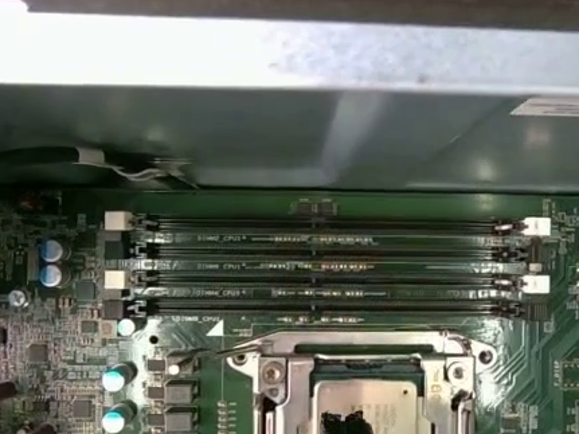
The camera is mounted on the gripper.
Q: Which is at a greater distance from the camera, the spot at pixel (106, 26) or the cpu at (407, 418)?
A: cpu at (407, 418)
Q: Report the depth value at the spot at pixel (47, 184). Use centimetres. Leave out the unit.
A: 20.5
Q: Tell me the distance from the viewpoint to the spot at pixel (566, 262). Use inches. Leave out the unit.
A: 8.0
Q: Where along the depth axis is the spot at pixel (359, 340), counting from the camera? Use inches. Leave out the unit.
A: 7.9
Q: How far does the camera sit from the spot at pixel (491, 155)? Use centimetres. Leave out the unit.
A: 14.3
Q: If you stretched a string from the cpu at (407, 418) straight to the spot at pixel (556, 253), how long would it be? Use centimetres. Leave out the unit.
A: 8.8
